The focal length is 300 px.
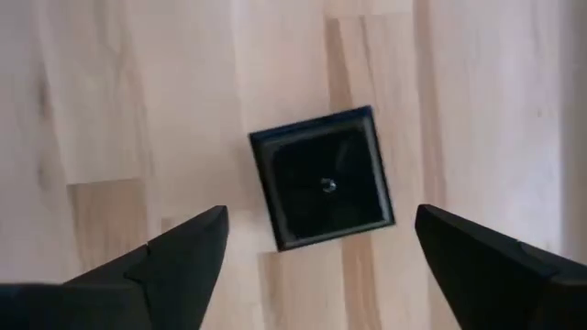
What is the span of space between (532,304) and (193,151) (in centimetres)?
13.7

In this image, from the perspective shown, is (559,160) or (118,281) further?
(559,160)

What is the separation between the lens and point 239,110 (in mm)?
146

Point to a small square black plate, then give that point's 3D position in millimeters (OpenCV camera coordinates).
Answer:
(323, 177), at (12, 6, 143)

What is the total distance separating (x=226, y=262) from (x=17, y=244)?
0.104 m

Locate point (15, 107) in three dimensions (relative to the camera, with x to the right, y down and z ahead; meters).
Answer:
(-0.137, -0.028, 0.142)

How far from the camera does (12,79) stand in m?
0.140

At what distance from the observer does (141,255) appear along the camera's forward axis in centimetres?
6.8

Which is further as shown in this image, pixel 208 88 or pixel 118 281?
pixel 208 88

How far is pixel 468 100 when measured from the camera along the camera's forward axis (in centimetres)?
15.0

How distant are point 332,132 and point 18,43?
0.506 ft

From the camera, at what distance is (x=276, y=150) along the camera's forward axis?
0.142m

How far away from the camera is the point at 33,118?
0.143 metres

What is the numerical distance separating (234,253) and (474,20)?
169 mm

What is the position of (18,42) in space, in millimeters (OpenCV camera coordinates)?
(-132, -58, 139)

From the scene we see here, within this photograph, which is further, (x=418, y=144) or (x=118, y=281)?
(x=418, y=144)

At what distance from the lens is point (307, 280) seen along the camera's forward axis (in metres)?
0.156

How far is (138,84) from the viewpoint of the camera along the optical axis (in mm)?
143
